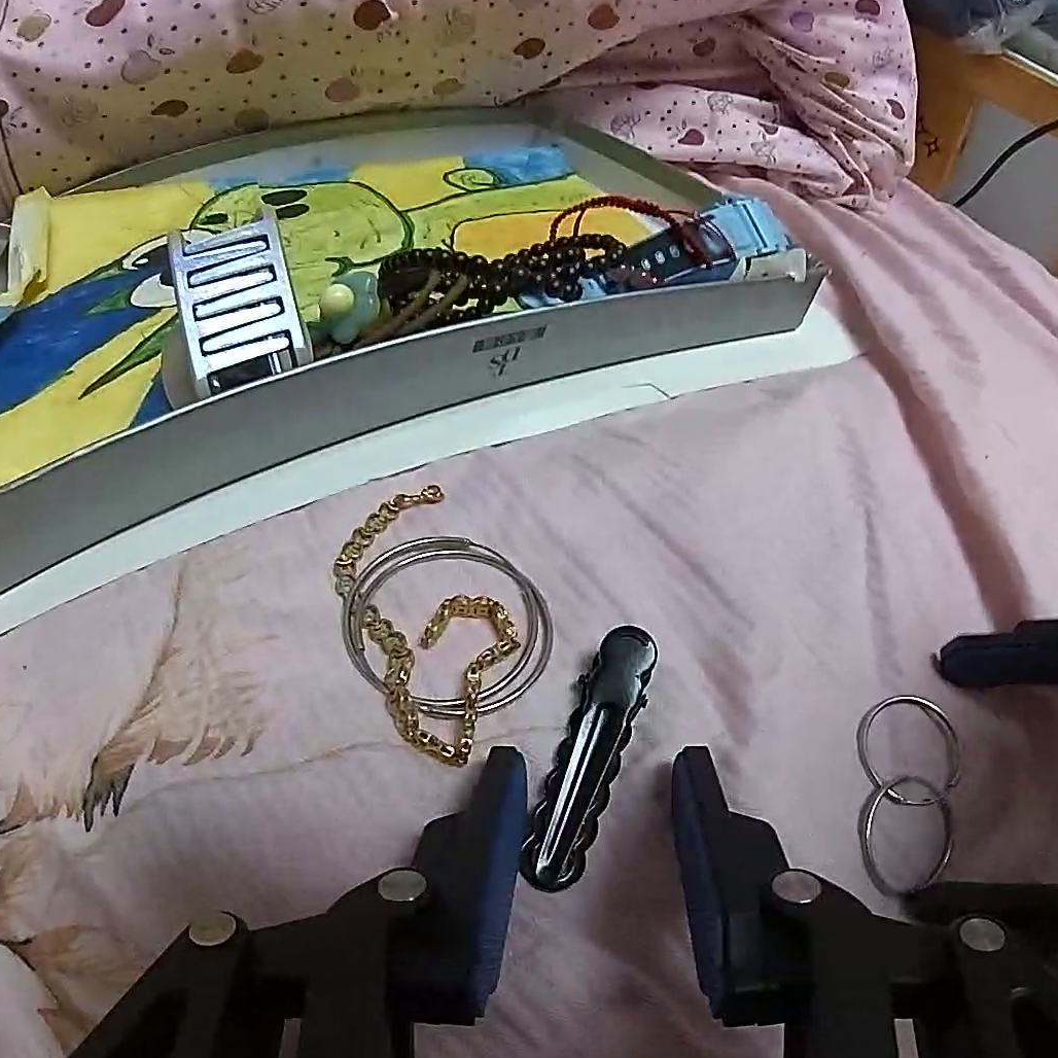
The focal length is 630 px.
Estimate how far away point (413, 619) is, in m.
0.136
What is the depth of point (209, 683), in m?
0.115
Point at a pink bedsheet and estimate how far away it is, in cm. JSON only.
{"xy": [794, 529], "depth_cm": 17.1}
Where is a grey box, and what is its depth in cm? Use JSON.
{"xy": [486, 352], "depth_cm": 16.7}
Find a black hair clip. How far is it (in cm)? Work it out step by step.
Position in the image: (589, 754)
Edges: (558, 748), (618, 770)
Apparent size = sqrt((618 - 558)**2 + (770 - 748)**2) = 64 px
True size ~ 1.2 cm
Distance from the camera = focal length * true size / apparent size = 630 * 1.2 / 64 = 11.8 cm
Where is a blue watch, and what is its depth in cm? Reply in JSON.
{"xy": [715, 242], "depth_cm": 19.9}
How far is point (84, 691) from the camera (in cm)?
10.6
